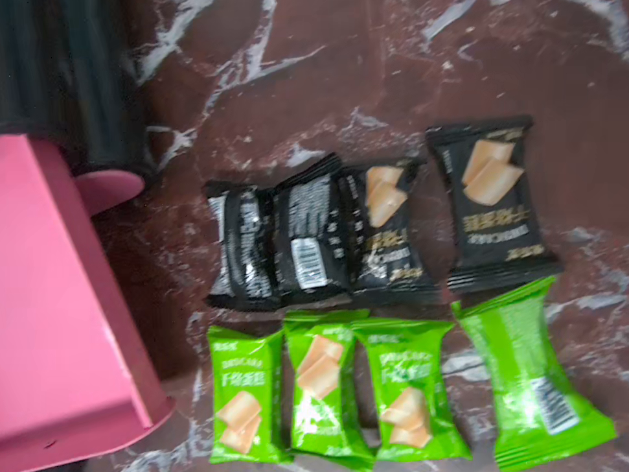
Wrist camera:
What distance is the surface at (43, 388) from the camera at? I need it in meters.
Approx. 0.29 meters.
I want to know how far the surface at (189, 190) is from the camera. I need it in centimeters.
Approx. 31 centimeters.
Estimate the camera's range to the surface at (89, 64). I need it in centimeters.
Approx. 27 centimeters.
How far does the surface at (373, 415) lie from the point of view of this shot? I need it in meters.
Approx. 0.25 meters.
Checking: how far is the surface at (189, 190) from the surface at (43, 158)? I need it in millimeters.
Approx. 97 millimeters.
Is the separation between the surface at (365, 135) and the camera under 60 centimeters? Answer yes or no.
Yes.
